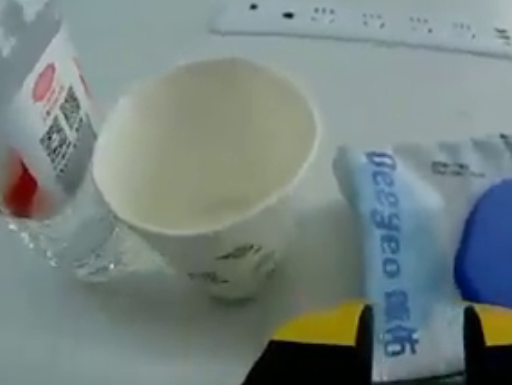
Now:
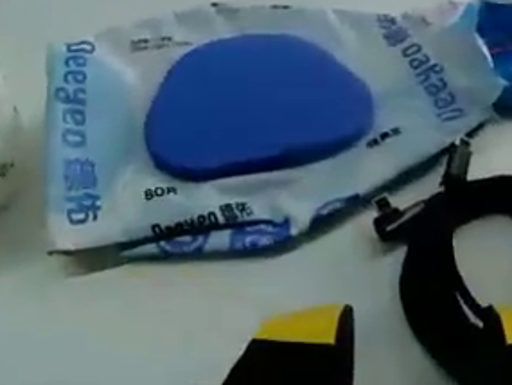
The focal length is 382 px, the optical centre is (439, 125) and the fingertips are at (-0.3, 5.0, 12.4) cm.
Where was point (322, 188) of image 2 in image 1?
out of view
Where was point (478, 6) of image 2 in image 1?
out of view
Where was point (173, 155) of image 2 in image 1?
[486, 294]
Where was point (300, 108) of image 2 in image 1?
out of view
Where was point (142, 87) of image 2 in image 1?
[447, 217]
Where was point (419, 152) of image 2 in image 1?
out of view
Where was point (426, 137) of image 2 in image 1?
out of view
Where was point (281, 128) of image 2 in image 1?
out of view
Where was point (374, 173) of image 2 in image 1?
out of view
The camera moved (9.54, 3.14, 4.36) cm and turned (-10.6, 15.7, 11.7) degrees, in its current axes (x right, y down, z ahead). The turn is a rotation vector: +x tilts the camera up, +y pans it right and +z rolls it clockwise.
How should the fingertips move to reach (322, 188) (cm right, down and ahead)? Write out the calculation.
In image 1: out of view, so can't triangulate
Depth by eye ≈ 15.7 cm
Right of the camera ≈ -5.0 cm
Down from the camera ≈ 2.7 cm
Offset = (right, down, depth) − fingertips = (-5.0, 2.7, 15.7) − (-0.3, 5.0, 12.4) = (-4.7, -2.3, 3.3) cm
Between the fingers? no
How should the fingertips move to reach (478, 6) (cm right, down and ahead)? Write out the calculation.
In image 1: out of view, so can't triangulate
Depth by eye ≈ 23.5 cm
Right of the camera ≈ 2.5 cm
Down from the camera ≈ -7.6 cm
Offset = (right, down, depth) − fingertips = (2.5, -7.6, 23.5) − (-0.3, 5.0, 12.4) = (2.8, -12.6, 11.1) cm
Between the fingers? no
